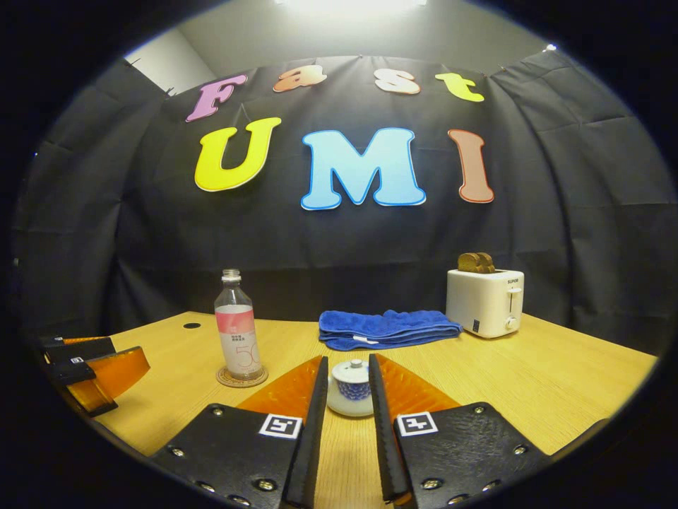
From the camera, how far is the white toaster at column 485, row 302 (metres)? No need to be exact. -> About 0.42 metres from the camera.
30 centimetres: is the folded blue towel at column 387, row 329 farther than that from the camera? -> yes
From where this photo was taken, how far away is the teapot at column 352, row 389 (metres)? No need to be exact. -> 0.21 metres.
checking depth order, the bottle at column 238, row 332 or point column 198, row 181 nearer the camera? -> That would be the bottle at column 238, row 332.
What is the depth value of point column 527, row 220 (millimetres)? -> Depth: 596 millimetres.
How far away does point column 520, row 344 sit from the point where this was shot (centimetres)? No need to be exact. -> About 34 centimetres from the camera.
